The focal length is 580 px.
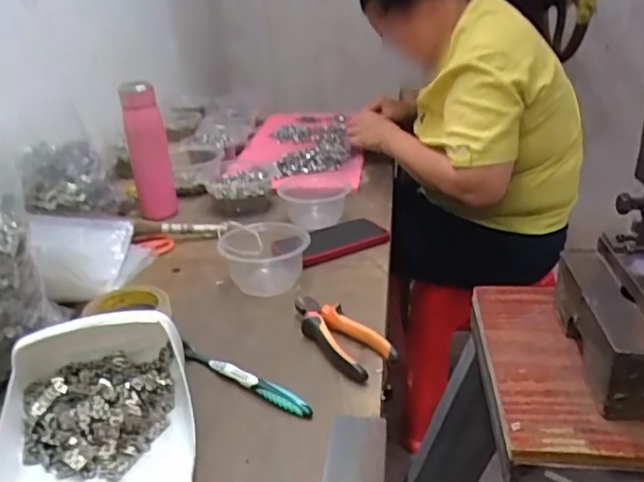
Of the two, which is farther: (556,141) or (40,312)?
(556,141)

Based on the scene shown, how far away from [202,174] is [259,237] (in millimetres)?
301

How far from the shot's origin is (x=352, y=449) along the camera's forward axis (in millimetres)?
482

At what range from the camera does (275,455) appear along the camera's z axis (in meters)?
0.49

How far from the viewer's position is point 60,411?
49.0cm

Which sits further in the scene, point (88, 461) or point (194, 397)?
point (194, 397)

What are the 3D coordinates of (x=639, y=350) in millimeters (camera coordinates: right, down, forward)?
(288, 99, 523)

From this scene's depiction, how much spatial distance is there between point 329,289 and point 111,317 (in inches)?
11.76

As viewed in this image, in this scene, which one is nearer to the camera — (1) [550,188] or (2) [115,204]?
(2) [115,204]

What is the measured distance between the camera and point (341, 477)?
17.98 inches

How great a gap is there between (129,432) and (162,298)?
0.23 m

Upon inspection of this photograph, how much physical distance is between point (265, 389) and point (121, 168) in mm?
709

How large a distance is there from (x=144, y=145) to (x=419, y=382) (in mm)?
824

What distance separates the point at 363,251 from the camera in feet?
2.67

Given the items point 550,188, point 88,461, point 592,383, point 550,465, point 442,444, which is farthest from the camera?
point 550,188

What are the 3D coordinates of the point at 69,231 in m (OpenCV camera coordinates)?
(-0.361, -0.014, 0.823)

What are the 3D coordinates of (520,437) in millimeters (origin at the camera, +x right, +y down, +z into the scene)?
(187, 185, 542)

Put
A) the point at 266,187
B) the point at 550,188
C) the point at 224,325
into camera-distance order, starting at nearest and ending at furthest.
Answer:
the point at 224,325, the point at 266,187, the point at 550,188

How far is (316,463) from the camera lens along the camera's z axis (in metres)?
0.47

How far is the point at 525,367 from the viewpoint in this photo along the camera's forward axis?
0.63 meters

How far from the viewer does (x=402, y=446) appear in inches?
53.24

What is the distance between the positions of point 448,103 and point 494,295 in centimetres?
40.5

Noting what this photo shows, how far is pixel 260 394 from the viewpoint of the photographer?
1.812 feet
